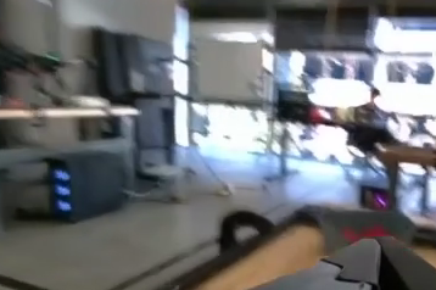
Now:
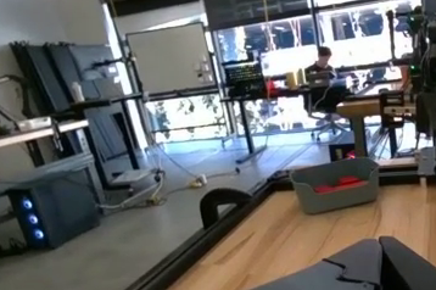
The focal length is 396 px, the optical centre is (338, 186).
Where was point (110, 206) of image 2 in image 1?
[135, 194]
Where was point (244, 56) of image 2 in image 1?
[298, 81]
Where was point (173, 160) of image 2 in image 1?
[206, 163]
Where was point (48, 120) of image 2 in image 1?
[103, 101]
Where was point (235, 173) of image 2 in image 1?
[261, 190]
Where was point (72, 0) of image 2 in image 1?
out of view
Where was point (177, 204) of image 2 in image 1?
[198, 206]
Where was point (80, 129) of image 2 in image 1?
[129, 116]
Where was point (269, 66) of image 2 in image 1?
[319, 95]
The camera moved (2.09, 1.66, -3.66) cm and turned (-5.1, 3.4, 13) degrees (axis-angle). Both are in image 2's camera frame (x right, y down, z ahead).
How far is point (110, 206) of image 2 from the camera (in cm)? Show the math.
Same point in image 1: (135, 194)
Lens distortion: small
With the camera's turn undone = (135, 194) rotated by (5.1, -3.4, -13) degrees = (109, 208)
Disparity in y = 208 - 206 = 2 px, too small to triangulate
Depth ≈ 346.6 cm
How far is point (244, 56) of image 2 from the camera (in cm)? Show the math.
Same point in image 1: (298, 81)
Lens distortion: small
With the camera's turn undone = (298, 81) rotated by (5.1, -3.4, -13) degrees = (245, 56)
Disparity in x = 245 - 244 = 1 px, too small to triangulate
Depth ≈ 456.0 cm
